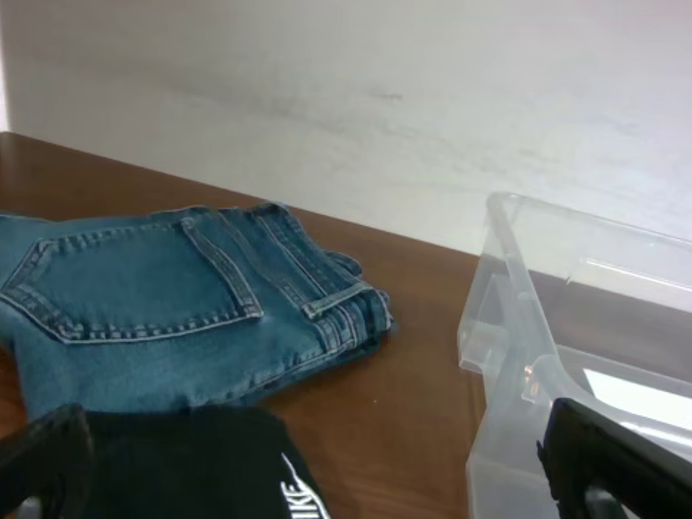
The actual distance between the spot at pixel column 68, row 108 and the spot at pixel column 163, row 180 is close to 6.7 in.
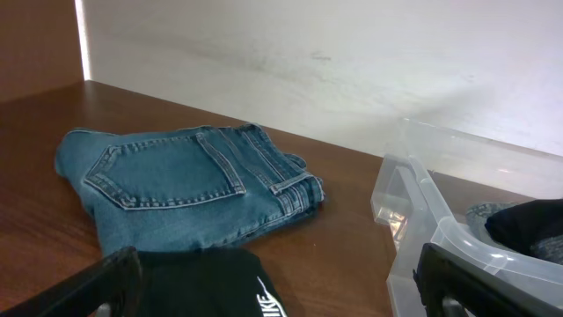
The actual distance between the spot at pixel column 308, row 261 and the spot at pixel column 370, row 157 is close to 13.7 in.
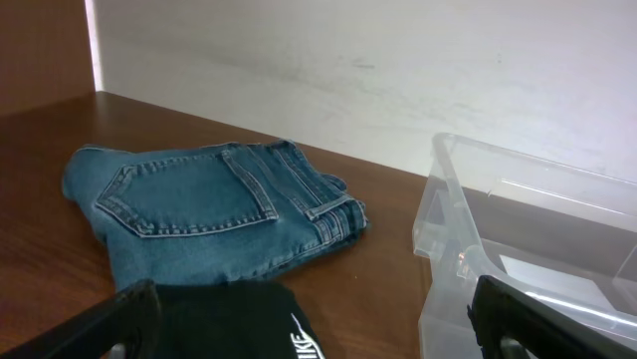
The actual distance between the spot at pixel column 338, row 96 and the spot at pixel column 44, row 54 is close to 20.2 in.
